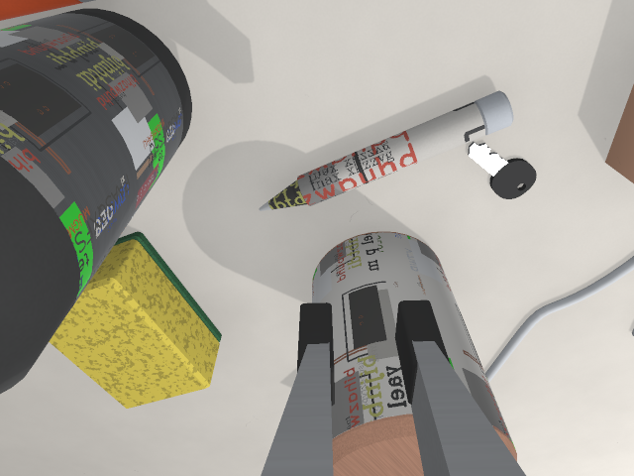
### What's the range from the camera to the spot at 350,210 in cm? Tell me briefly.
Around 20.9cm.

### So how far is the sponge at 139,328 from the key at 503,172 in cm? Tell me briefly.
19.1cm

### Please compare the can at 370,354 and the marker at 397,152 and say which is nearer to the camera. Tell me briefly.
Looks like the can.

### Report the point-to-point distance between the can at 370,354 and the marker at 397,152. Report lengths in cm. Tell me briefly.
Estimated: 8.4cm.

### What depth does the camera see the key at 503,172 at in cm? Tell me briefly.
Estimated at 19.3cm.

### The sponge at 139,328 is how far from the camera in cm? Tell me briefly.
I'd say 20.1cm.

### What is the true 3D distance from the spot at 93,1 to the spot at 578,168 in cm? Tell me briefly.
I'd say 22.0cm.

### Which is the far one, the spot at 15,2 or the spot at 578,168? Tell me briefly.
The spot at 578,168 is deeper.

